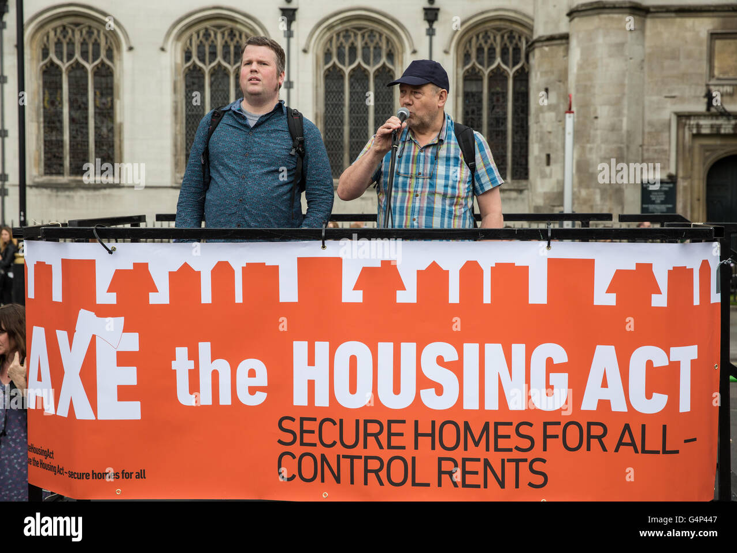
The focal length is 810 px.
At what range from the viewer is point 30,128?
19.3 meters

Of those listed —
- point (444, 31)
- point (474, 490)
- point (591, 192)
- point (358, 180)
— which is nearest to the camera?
point (474, 490)

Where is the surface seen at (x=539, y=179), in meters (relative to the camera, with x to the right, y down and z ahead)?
(3.72, -2.11, 17.58)

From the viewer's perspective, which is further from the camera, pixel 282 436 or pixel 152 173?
pixel 152 173

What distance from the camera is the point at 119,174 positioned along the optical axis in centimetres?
1937

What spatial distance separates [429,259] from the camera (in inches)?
110

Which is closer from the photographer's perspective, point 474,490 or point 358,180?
point 474,490

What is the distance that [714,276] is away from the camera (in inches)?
114

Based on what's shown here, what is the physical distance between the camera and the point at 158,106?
62.8 ft

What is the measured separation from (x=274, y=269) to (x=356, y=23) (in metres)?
17.3

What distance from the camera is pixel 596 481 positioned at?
276cm

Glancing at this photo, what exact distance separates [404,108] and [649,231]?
3.84 ft

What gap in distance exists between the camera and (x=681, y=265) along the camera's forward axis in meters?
2.79

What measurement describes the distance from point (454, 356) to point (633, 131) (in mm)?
14420

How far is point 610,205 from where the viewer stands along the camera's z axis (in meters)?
15.9

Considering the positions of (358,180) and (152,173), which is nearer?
(358,180)

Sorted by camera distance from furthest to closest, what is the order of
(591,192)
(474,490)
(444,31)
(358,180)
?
(444,31), (591,192), (358,180), (474,490)

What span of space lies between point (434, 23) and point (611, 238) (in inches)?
676

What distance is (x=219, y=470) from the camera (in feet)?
9.33

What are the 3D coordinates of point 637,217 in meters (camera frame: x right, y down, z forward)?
(1.41, -0.31, 4.23)

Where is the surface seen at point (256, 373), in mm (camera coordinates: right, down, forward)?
(-393, 343, 2847)

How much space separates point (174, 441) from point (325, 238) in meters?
0.90
